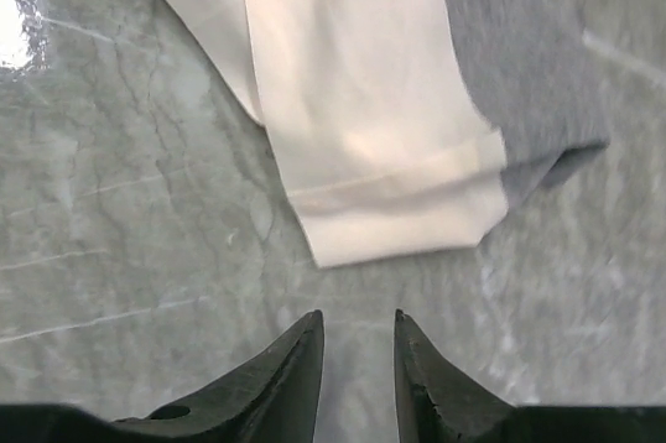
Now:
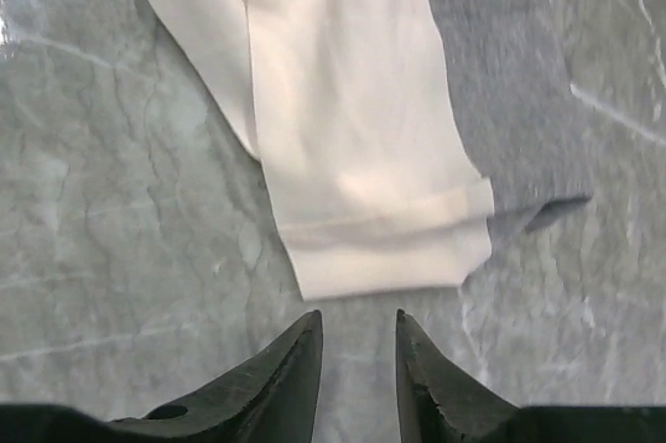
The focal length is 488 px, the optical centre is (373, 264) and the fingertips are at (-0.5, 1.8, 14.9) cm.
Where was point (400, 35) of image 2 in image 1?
out of view
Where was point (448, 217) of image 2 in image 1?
[459, 172]
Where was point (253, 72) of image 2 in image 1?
[250, 34]
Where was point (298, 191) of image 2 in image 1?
[305, 154]
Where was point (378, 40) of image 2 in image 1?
out of view
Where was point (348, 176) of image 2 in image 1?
[353, 135]
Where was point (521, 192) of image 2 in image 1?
[534, 141]
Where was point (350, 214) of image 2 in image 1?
[358, 176]
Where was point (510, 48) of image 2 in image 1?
out of view
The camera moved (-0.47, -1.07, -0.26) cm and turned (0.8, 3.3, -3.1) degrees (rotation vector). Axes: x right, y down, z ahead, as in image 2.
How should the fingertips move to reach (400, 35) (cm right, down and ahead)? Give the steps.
Match in image 1: out of view, so can't triangulate
Estimated depth ≈ 14.8 cm
Right of the camera = (x − centre x) × depth / focal length = (400 − 373) × 14.8 / 488 = 0.8 cm
Down from the camera = (y − centre y) × depth / focal length = (35 − 264) × 14.8 / 488 = -6.9 cm
Offset = (right, down, depth) − fingertips = (0.8, -6.9, 14.8) − (-0.5, 1.8, 14.9) = (1.3, -8.7, -0.1) cm
If I closed now, would that point be between the fingertips? no
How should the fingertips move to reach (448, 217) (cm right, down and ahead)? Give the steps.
Match in image 1: (459, 172)
Lens distortion: small
With the camera's turn undone = (459, 172) rotated by (-0.8, -3.3, 3.1) degrees = (435, 184)
Shift in y = 184 − 217 = -33 px
Pixels from centre = 184 − 264 = -80 px
Depth = (focal length × move down − pixels from centre × move ahead) / shift = (488 × (-1.07) − (-80) × (-0.26)) / (-33) = (-522.16 − 20.8) / (-33) = -542.96 / (-33) = 16.5 cm
Right of the camera = (x − centre x) × depth / focal length = (448 − 373) × 16.5 / 488 = 2.5 cm
Down from the camera = (y − centre y) × depth / focal length = (217 − 264) × 16.5 / 488 = -1.6 cm
Offset = (right, down, depth) − fingertips = (2.5, -1.6, 16.5) − (-0.5, 1.8, 14.9) = (3.0, -3.4, 1.6) cm
If I closed now, would that point be between the fingertips? no
